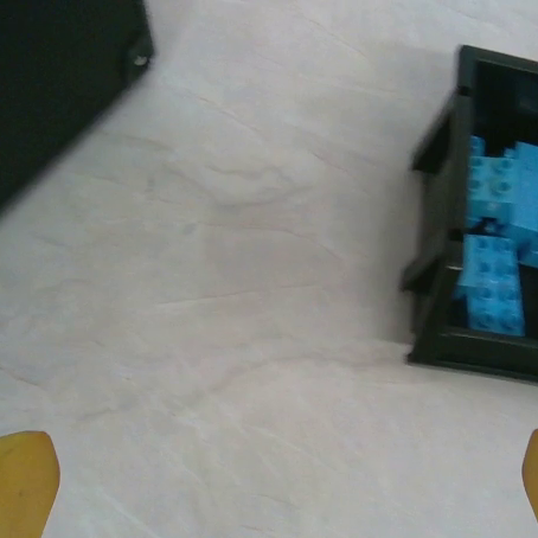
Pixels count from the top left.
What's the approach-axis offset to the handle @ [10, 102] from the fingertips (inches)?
7.4 inches
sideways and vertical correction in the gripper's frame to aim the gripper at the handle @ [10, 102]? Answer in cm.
left by 14.3 centimeters, up by 5.1 centimeters
